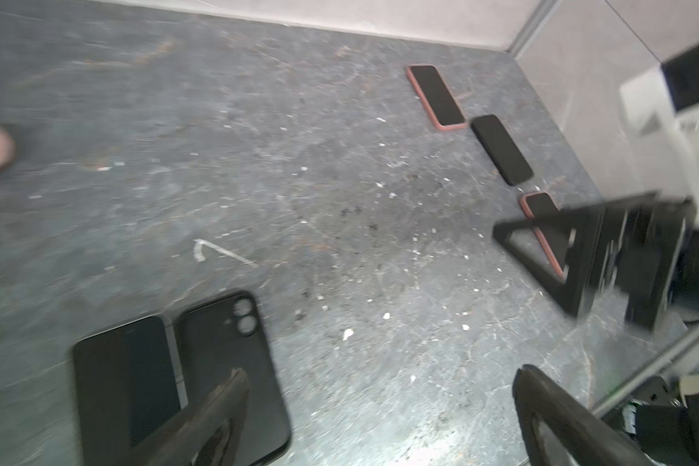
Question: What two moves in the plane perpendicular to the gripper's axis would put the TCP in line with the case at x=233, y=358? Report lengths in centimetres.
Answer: left 14.6 cm, down 13.7 cm

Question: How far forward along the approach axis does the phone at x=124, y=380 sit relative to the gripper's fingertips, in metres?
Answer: roughly 0.095 m

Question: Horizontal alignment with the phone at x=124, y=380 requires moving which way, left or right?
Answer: left

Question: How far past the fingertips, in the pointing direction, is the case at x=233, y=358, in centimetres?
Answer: roughly 12.6 cm

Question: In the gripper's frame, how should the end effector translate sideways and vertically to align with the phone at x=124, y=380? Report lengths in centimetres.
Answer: left 22.4 cm, down 12.6 cm

